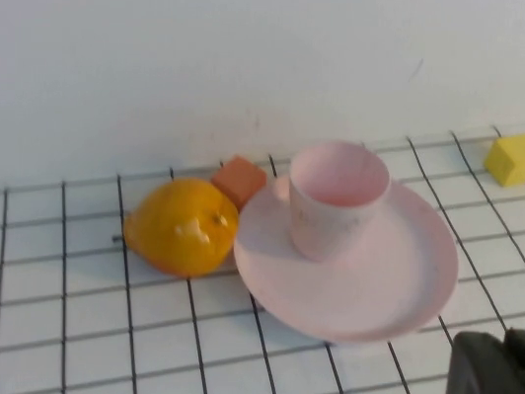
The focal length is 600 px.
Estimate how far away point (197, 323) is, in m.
0.479
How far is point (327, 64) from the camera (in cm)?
53.5
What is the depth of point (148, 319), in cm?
47.9
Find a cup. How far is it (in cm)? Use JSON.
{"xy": [338, 181], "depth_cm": 51.0}
